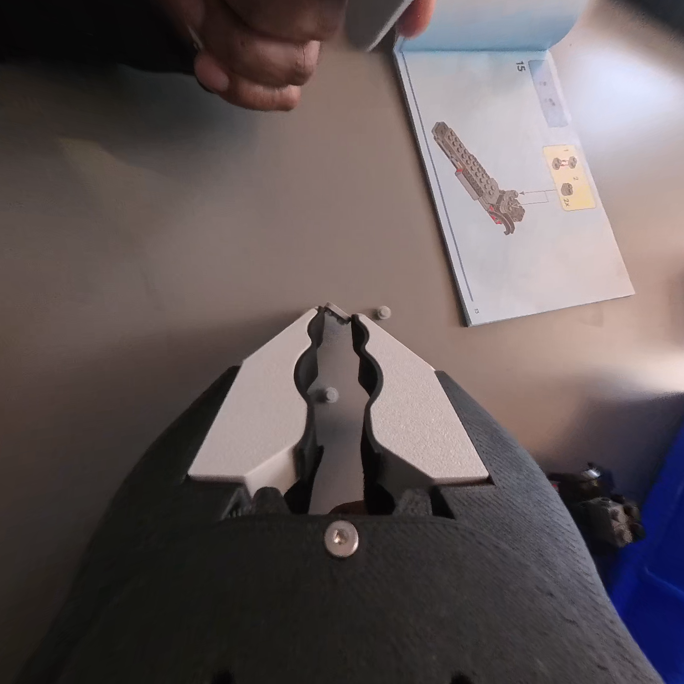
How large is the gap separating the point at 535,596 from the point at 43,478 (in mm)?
185

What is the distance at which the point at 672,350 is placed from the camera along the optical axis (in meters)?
0.192

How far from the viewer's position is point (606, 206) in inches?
8.07

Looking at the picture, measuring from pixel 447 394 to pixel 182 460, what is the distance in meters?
0.073

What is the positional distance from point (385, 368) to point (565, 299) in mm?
160

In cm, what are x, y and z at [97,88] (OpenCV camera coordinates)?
(-13.9, -14.4, 16.3)

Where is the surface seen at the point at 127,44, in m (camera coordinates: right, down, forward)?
(-0.110, -0.152, 0.147)

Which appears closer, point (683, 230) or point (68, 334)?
point (68, 334)

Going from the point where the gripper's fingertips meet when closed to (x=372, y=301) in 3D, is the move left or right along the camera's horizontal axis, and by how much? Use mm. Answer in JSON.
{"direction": "right", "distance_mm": 19}

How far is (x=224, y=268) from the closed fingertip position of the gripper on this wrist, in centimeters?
6.8

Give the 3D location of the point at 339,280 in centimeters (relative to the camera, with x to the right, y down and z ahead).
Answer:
(-0.1, -3.5, 16.6)

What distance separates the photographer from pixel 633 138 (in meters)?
0.221

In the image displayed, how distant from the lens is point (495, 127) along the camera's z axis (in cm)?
20.0

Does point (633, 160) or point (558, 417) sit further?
point (633, 160)

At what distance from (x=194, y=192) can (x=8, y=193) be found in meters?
0.089

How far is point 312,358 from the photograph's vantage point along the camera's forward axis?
10.5cm

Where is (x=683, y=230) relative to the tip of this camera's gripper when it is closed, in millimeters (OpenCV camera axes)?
(254, -68, 59)

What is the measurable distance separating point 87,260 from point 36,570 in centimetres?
14.1

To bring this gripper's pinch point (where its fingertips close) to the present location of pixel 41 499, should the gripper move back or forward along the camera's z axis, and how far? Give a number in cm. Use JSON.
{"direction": "back", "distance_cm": 2.6}

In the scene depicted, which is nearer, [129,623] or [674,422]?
[129,623]

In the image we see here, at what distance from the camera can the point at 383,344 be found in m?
0.109

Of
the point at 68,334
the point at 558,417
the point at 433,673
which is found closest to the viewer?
the point at 433,673

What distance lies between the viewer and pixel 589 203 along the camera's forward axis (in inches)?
7.96

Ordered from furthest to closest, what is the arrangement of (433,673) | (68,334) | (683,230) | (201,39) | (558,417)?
(683,230) > (558,417) > (68,334) > (201,39) > (433,673)

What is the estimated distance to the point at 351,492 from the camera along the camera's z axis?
0.481ft

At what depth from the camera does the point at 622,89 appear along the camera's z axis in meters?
0.228

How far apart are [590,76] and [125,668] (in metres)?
0.385
